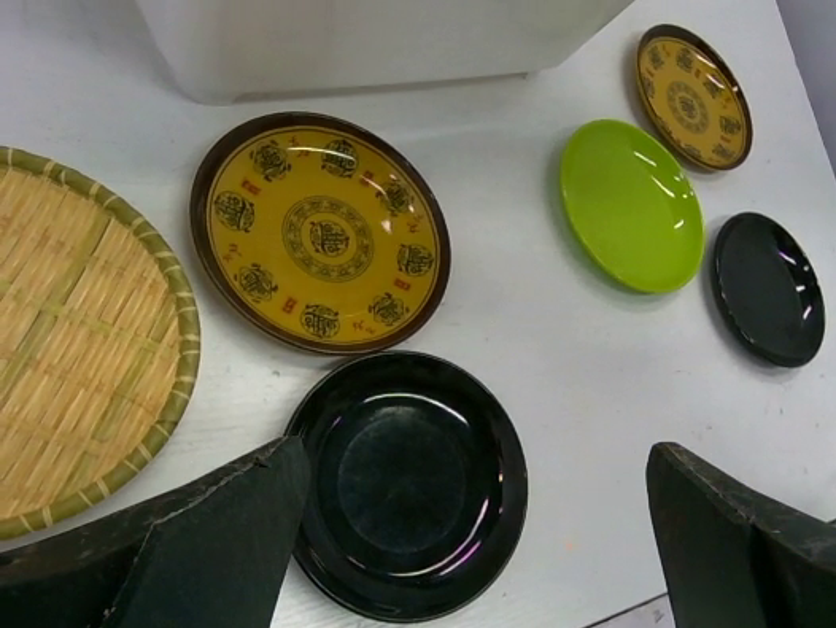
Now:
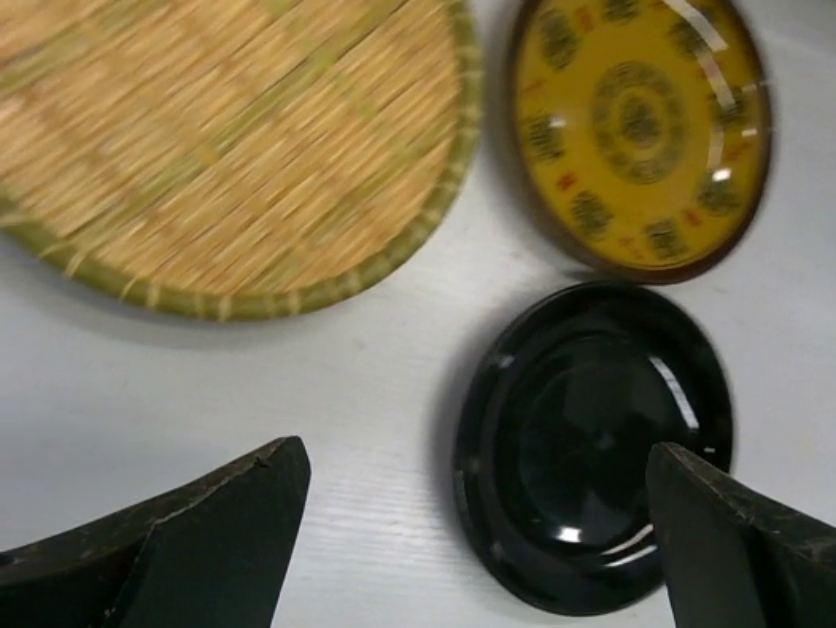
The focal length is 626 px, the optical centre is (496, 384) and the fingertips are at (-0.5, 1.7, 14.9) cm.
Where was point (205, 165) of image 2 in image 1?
out of view
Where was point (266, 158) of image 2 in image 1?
[38, 395]
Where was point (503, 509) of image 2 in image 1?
[350, 562]
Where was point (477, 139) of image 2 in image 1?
[199, 309]
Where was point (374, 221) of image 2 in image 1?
[144, 401]
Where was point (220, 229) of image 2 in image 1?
[21, 462]
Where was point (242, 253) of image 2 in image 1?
[47, 470]
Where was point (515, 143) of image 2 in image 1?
[235, 297]
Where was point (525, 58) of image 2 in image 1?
[214, 235]
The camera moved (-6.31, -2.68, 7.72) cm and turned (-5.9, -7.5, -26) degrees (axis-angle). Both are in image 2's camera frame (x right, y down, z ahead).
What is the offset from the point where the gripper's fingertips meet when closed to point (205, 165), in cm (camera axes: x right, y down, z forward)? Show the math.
Same point in image 1: out of view, so can't triangulate
Depth by eye ≈ 20.8 cm
Right of the camera ≈ -9.8 cm
Down from the camera ≈ -7.4 cm
From the fingertips = (right, down, depth) − fingertips = (-9.8, -7.4, 20.8) − (-0.5, 1.7, 14.9) = (-9.3, -9.1, 5.9) cm
Would closing now pinch that exact spot? no
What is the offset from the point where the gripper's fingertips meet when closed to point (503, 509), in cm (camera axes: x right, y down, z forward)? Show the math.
Same point in image 1: (350, 562)
Lens distortion: small
With the camera's turn undone = (350, 562) rotated by (5.9, 7.5, 26) degrees = (388, 432)
Disparity in x = 388 − 503 = -115 px
Pixels from centre = 388 − 496 = -108 px
Depth = (focal length × move right − pixels from centre × move ahead) ÷ disparity = (626 × (-6.31) − (-108) × 7.72) ÷ (-115) = (-3950.06 − (-833.76)) ÷ (-115) = -3116.3 ÷ (-115) = 27.1 cm
Right of the camera = (x − centre x) × depth ÷ focal length = (503 − 496) × 27.1 ÷ 626 = 0.3 cm
Down from the camera = (y − centre y) × depth ÷ focal length = (509 − 384) × 27.1 ÷ 626 = 5.4 cm
From the fingertips = (right, down, depth) − fingertips = (0.3, 5.4, 27.1) − (-0.5, 1.7, 14.9) = (0.8, 3.7, 12.2) cm
Would closing now pinch that exact spot? no
